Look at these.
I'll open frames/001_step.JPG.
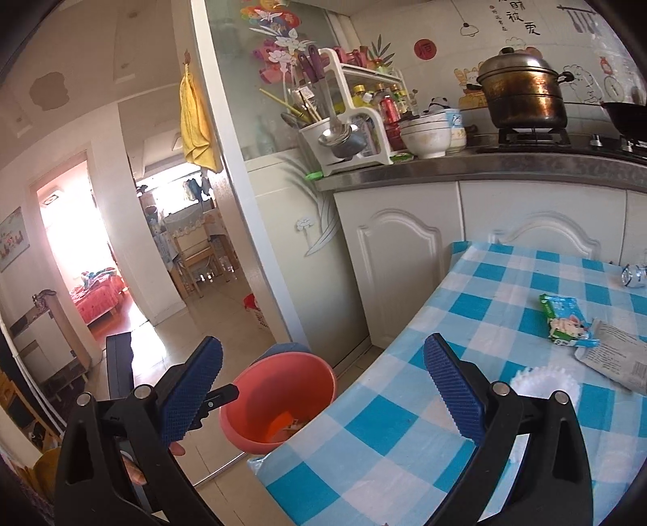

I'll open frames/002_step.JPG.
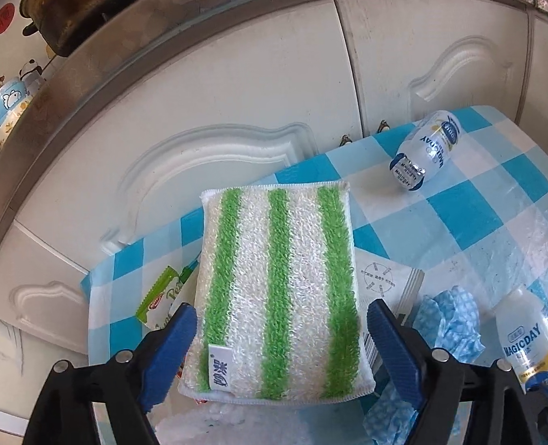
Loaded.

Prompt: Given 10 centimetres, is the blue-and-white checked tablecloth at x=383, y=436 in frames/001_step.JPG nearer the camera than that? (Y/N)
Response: N.

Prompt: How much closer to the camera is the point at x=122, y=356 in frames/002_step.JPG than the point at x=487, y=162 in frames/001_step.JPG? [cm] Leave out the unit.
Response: 31.2

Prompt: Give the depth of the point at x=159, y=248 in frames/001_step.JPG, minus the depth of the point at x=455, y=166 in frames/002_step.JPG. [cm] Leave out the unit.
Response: 194.8

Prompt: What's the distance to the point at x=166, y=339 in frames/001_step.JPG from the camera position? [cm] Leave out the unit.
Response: 175.5

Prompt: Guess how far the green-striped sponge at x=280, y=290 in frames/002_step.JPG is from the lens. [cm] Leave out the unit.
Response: 12.0

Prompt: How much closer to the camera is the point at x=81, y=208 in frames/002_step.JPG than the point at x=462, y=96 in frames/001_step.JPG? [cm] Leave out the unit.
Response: 48.4

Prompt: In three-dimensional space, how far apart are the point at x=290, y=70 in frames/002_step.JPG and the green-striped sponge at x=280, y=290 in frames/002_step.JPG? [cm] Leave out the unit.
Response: 18.1

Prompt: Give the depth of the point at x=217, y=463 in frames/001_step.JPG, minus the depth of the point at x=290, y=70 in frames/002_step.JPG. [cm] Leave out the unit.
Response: 48.1

